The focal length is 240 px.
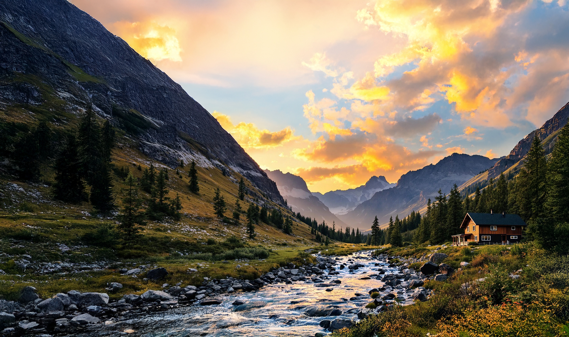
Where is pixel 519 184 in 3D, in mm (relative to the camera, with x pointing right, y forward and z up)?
(56676, 57312, -3787)

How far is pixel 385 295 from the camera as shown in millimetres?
25062

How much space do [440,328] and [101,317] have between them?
2442cm

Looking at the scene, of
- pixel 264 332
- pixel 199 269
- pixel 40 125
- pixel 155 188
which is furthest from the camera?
pixel 155 188

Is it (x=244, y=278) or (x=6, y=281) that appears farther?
(x=244, y=278)

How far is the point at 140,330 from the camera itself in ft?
57.3

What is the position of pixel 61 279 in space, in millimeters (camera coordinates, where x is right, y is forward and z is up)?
(-21563, 22969, -10666)

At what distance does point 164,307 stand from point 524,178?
2903 inches

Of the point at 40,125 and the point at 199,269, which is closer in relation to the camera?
the point at 199,269

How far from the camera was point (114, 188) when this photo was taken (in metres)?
57.4

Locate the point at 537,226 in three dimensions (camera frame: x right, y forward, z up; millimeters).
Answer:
(25404, 23875, -5839)

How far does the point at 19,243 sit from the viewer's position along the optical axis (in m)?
25.8

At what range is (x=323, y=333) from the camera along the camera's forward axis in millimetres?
17172

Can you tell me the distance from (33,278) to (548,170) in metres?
74.7

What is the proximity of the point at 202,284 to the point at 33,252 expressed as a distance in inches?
708

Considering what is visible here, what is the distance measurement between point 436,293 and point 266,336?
14561mm

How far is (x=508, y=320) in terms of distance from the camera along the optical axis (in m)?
12.5

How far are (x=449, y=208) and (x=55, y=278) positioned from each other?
304ft

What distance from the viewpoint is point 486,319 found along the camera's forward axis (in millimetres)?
12000

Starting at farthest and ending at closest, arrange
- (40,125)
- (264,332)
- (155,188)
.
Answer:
(155,188) > (40,125) > (264,332)

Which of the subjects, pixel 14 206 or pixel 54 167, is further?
pixel 54 167

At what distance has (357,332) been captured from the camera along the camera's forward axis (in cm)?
1368

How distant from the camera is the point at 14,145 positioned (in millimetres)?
44125
